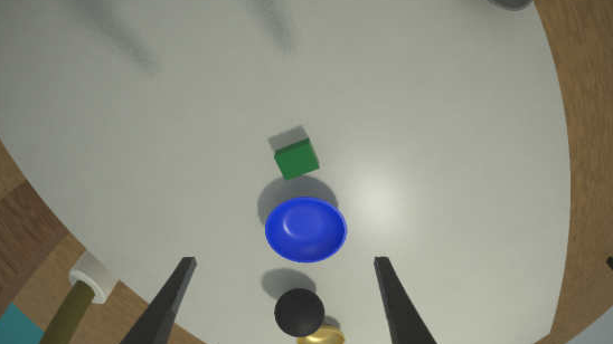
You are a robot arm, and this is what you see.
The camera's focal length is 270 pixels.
[request] How far forward along the approach axis does the ball near (299, 313) sit relative to the gripper's fingertips, in cm? A rough figure will do. Spell it out.
[reply] eight centimetres
[request] Quick check: fingertips to the block near (296, 159), along the approach axis, how far, in cm? A rough figure will do. Spell it out.
[reply] twelve centimetres
[request] In the left-right direction, how far is the spot at pixel (358, 231) from the fingers, in cm? A rough figure will do. Spell it out.
[reply] seven centimetres to the right
[request] How far in front of the tool tip does the bowl near (305, 229) sit along the tool axis, ignoring sideways offset, in cm? A rough figure will do. Spell it out.
[reply] thirteen centimetres
[request] Measure how far the bowl near (322, 340) is from the gripper's fingertips. Report lengths in cm. A rough figure will do. Spell it out.
[reply] thirty-five centimetres
[request] Would the gripper have to move left or right to meet the bowl near (305, 229)?
[reply] right
[request] Quick sanity check: is the spot at pixel (408, 172) closer than 40 centimetres to the end effector tips?
[reply] yep
[request] The spot at pixel (236, 210) closer than 7.1 centimetres to the fingertips?
[reply] nope
